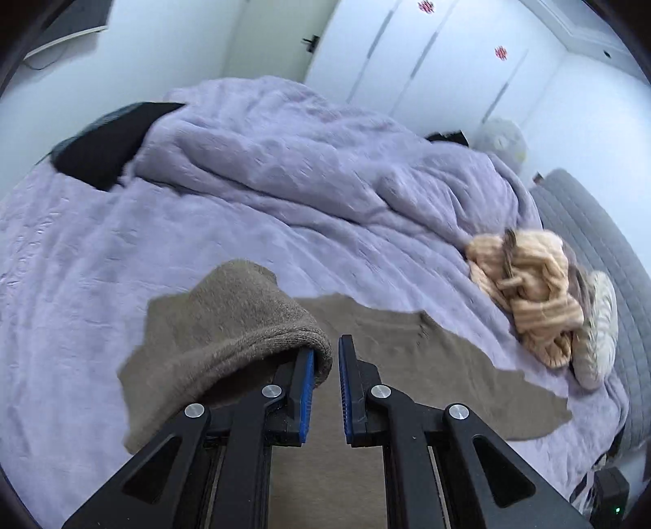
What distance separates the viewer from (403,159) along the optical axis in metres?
0.64

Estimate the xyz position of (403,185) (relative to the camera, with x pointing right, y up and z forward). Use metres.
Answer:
(0.160, 0.191, 0.478)

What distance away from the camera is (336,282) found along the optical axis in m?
0.34

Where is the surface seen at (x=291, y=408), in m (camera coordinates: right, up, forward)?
(-0.011, -0.040, 0.069)

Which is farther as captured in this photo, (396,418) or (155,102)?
(155,102)

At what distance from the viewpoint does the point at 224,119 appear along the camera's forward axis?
1.560 feet

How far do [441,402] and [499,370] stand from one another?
0.630 ft

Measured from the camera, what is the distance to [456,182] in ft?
1.81

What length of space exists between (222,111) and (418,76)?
1807mm

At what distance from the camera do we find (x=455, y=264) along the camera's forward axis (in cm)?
50.3

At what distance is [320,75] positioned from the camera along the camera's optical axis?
63.11 inches

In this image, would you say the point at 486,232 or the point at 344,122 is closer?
the point at 486,232

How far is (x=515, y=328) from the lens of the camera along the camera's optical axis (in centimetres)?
43.1

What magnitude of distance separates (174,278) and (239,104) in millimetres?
618

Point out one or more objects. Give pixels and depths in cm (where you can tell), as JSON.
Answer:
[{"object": "lilac plush blanket", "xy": [285, 183], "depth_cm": 36.5}, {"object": "dark pillow", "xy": [106, 147]}]

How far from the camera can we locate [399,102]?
5.427 ft

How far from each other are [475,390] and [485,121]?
7.394ft

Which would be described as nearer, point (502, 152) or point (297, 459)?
point (297, 459)
